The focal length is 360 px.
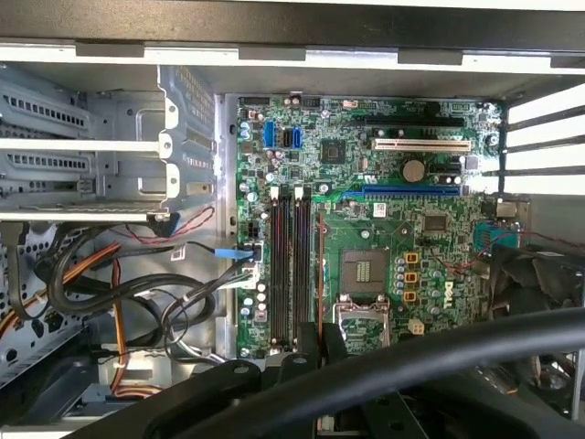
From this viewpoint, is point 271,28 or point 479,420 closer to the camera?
point 479,420

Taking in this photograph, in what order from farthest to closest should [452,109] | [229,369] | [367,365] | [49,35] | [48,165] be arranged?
[452,109] → [48,165] → [49,35] → [229,369] → [367,365]

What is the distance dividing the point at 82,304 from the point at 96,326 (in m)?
0.123

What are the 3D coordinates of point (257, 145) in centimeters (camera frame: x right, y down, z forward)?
(-3.2, -7.0, 32.7)

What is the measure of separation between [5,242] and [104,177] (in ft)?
0.485

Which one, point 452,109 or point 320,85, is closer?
point 320,85

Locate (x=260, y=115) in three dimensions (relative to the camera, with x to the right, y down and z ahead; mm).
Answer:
(-29, -94, 315)

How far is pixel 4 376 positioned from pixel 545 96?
45.2cm

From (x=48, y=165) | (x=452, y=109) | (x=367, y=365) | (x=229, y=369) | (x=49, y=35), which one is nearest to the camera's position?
(x=367, y=365)

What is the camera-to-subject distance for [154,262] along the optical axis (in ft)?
1.132

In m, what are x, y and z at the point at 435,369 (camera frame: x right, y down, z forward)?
(0.031, 0.032, 0.079)

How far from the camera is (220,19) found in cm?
16.5

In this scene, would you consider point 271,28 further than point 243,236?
No

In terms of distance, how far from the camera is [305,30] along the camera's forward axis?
16.7 centimetres

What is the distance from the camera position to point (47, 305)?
0.281 metres

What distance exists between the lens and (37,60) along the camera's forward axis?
0.562 feet

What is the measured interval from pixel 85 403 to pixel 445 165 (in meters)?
0.411

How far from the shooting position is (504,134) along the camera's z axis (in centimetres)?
33.4

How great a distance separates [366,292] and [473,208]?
12.9 cm

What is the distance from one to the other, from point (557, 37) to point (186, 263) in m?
0.316

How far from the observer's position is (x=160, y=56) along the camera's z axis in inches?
6.78

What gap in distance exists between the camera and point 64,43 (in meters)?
0.169

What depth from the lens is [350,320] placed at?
348mm
